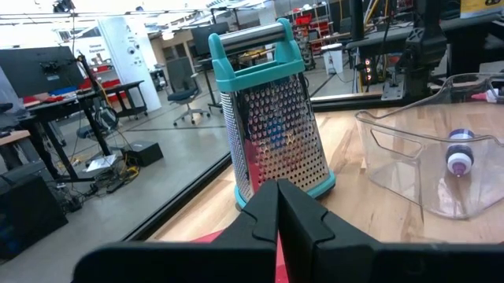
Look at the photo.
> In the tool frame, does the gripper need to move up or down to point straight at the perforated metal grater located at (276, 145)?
Down.
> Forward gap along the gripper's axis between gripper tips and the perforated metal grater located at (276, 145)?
About 8.5 in.
